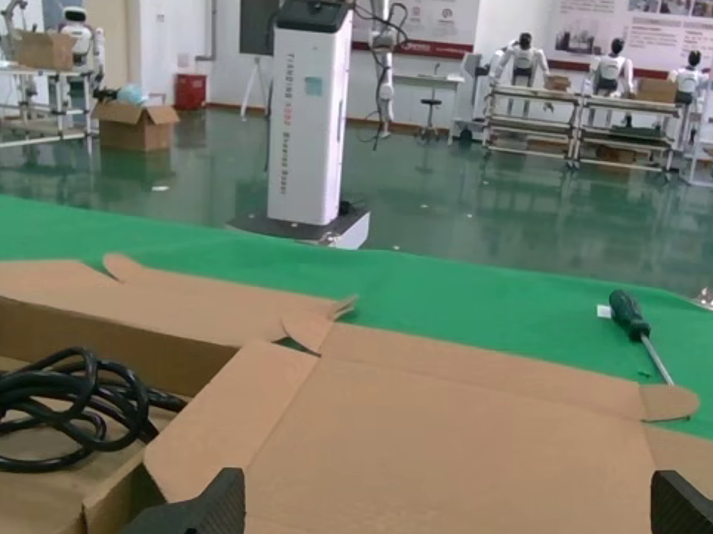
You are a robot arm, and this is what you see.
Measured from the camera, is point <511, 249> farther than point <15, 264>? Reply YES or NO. YES
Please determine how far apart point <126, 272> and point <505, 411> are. Point <126, 272> and point <505, 411> sit about 47.0 centimeters from each other.
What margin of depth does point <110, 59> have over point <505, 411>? Relative to point <505, 411>, point <110, 59> is further back by 557.7 centimeters.
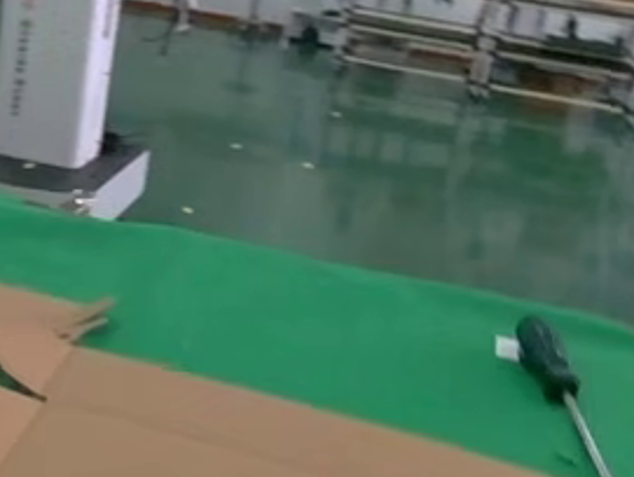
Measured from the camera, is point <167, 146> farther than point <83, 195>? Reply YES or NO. YES
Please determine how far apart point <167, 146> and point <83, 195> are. Point <167, 146> and point <83, 195> sit about 163.2 centimeters from each other.
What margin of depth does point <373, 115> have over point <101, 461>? Relative to point <101, 461>, point <373, 115> is further back by 475.9 centimeters.
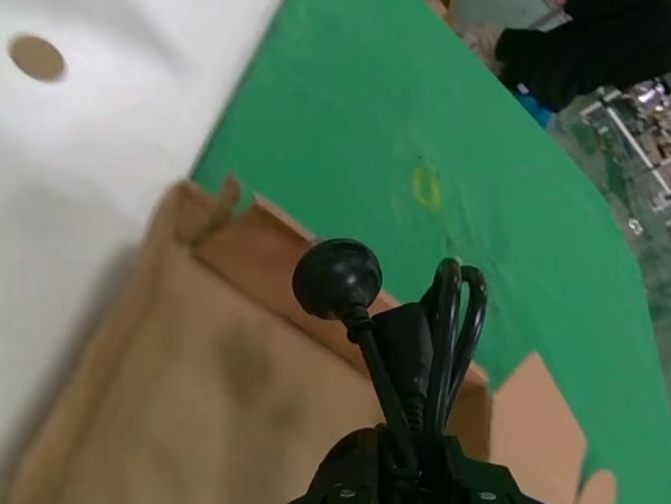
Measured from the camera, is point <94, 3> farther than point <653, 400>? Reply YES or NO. NO
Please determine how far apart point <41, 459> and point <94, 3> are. Point <41, 459> and point <94, 3> sit about 25.7 centimeters from each other.
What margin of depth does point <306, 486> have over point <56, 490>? Relative to point <56, 490>, point <306, 486> is further back by 7.6 centimeters.
